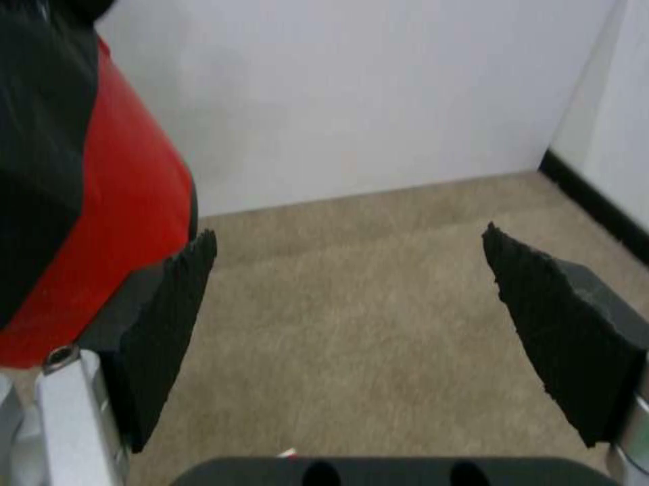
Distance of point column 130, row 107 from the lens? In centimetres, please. 22.1
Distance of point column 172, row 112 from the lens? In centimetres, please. 52.2
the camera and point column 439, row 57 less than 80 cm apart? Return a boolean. true
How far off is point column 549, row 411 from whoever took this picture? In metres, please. 0.482
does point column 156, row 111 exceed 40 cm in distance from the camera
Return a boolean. true
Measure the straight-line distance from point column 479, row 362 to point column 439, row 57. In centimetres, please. 42.3
